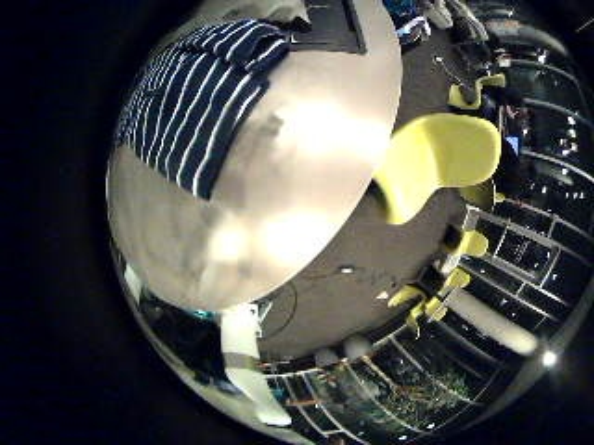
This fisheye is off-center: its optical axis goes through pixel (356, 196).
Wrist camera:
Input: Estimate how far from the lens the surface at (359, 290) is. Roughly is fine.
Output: The range from the camera to the surface at (359, 290) is 1508 mm.
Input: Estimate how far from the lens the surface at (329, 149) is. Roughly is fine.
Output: The range from the camera to the surface at (329, 149) is 185 mm.
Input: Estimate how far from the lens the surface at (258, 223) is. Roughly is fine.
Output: The range from the camera to the surface at (258, 223) is 160 mm.
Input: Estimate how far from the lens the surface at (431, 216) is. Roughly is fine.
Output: The range from the camera to the surface at (431, 216) is 1821 mm.
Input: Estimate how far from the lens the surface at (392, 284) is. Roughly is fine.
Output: The range from the camera to the surface at (392, 284) is 1852 mm.
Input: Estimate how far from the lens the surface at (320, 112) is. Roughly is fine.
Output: The range from the camera to the surface at (320, 112) is 164 mm.
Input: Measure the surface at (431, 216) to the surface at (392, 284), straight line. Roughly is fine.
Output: The real-world distance between the surface at (431, 216) and the surface at (392, 284) is approximately 1178 mm.
